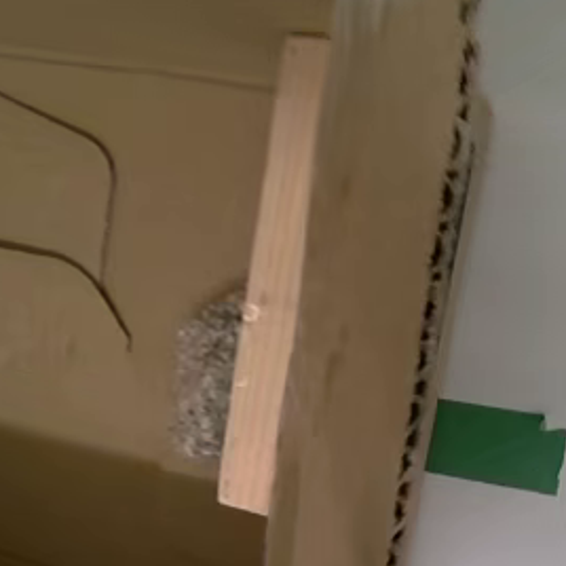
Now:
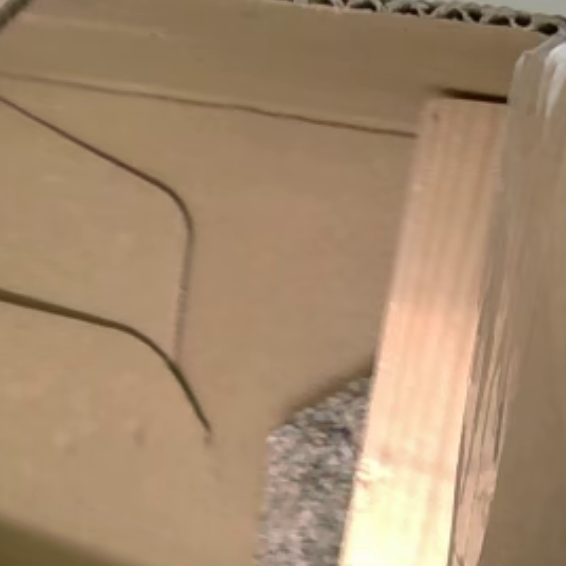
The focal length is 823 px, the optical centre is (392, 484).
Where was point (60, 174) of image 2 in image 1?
[2, 130]
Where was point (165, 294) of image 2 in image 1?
[93, 226]
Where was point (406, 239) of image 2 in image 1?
[274, 143]
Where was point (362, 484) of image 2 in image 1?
[246, 326]
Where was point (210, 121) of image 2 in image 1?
[129, 84]
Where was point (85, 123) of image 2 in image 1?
[24, 88]
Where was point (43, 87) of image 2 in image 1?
out of view
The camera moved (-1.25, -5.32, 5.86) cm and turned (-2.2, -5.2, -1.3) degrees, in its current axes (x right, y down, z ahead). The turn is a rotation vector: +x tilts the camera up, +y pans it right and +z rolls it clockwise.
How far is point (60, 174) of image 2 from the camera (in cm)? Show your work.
Same point in image 1: (2, 130)
Lens distortion: too large to triangulate
Depth: about 26.2 cm
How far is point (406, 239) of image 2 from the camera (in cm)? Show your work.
Same point in image 1: (274, 143)
Lens distortion: small
Corrected for the turn = (274, 143) rotated by (2.2, 5.2, 1.3) degrees = (356, 107)
Shift in y = 107 - 239 = -132 px
Pixels from centre = 107 - 484 = -377 px
Depth = (focal length * move down - pixels from centre * move ahead) / shift = (823 * (-5.32) - (-377) * 5.86) / (-132) = (-4378.36 - (-2209.22)) / (-132) = -2169.14 / (-132) = 16.4 cm
